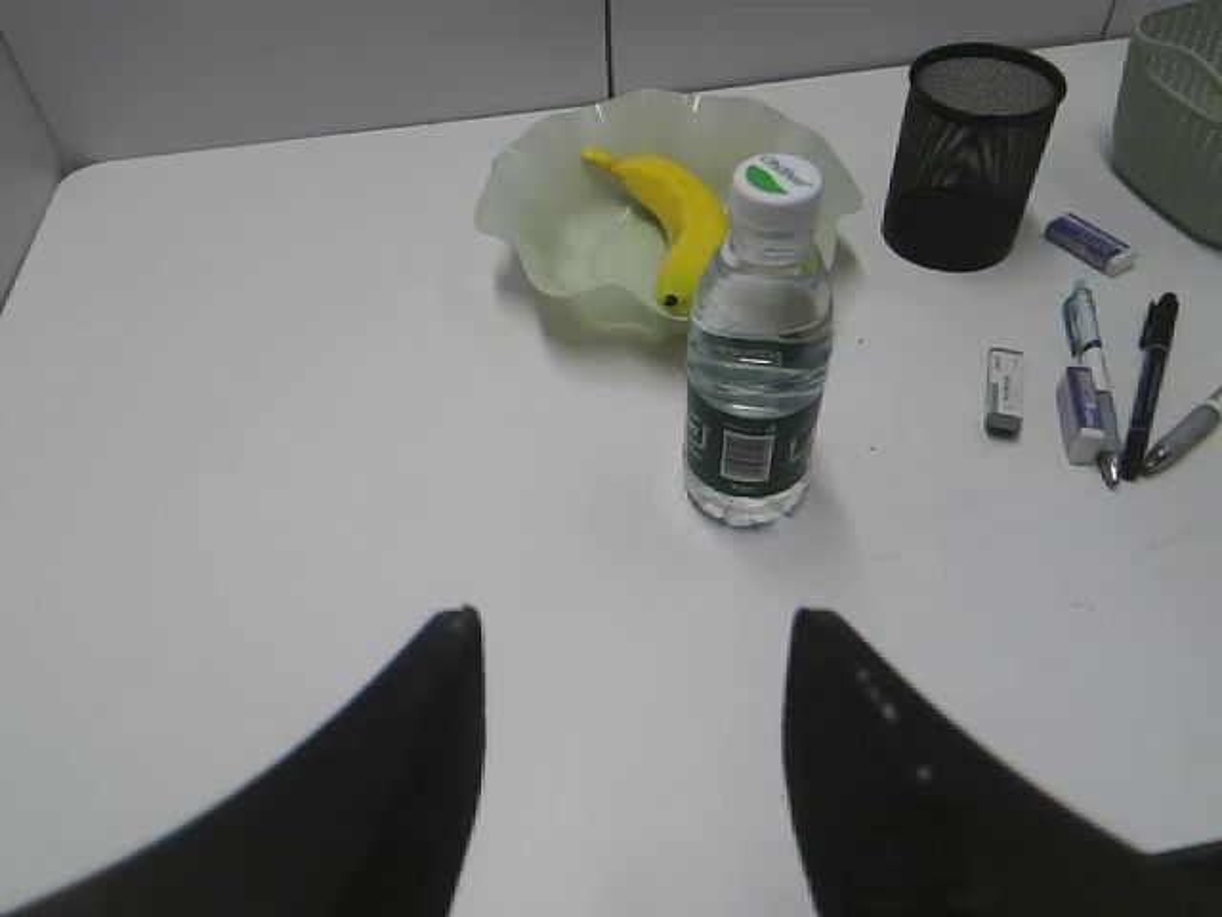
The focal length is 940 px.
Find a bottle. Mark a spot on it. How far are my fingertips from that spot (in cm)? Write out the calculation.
Where the fingertips would meet: pixel (634, 700), depth ≈ 12.0 cm
Bottle: pixel (758, 344), depth ≈ 35.3 cm
Ahead = object depth - fingertip depth = 35.3 - 12.0 = 23.3 cm
Right of the fingertips ≈ 5.2 cm
Down from the fingertips ≈ -6.5 cm
Distance = sqrt(ahead^2 + right^2 + down^2) = sqrt(23.3^2 + 5.2^2 + (-6.5)^2) = 24.7 cm
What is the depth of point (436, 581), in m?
0.42
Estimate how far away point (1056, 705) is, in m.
0.37
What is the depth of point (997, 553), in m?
0.42
